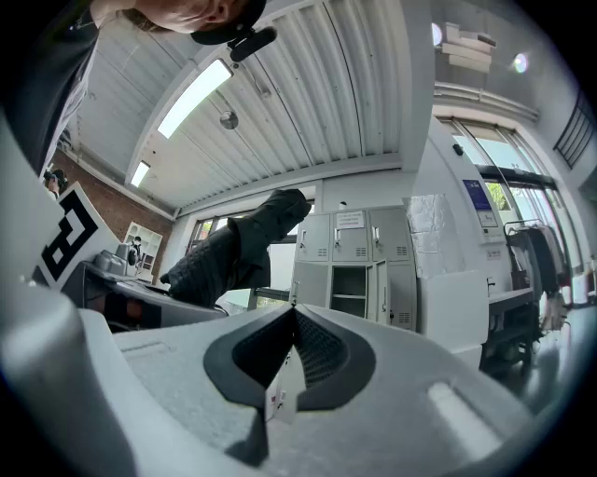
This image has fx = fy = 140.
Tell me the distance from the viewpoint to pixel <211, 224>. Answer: approximately 3.10 m
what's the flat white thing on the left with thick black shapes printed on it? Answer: looks like a fiducial marker
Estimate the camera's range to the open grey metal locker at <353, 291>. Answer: approximately 1.24 m
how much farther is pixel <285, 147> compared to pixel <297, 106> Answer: approximately 0.51 m
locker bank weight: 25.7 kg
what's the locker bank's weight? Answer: 25.7 kg
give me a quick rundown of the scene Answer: Wide fisheye view of an indoor room with a white ribbed ceiling, strip lights and big windows on the right. A bank of grey metal lockers stands past the gripper jaws, with a dark jacket or similar dark fabric to the left of it. A person is partly visible at the top left and clothes hang on a rack at the right.
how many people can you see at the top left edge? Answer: one, partly in view
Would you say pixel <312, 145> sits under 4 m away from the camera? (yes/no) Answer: yes
